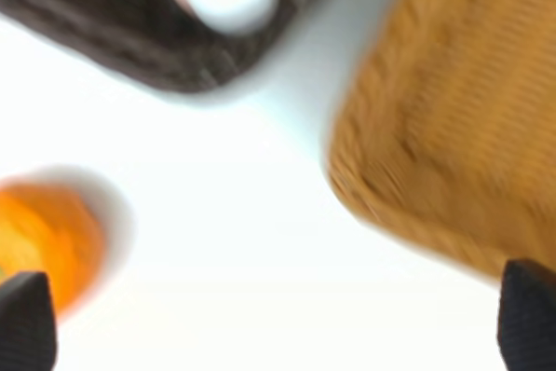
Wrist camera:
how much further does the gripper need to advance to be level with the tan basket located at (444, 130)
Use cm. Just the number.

16.3

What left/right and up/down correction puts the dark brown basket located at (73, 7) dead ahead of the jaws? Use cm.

left: 6.8; up: 4.5

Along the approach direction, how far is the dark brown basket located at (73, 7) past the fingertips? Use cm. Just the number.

10.2

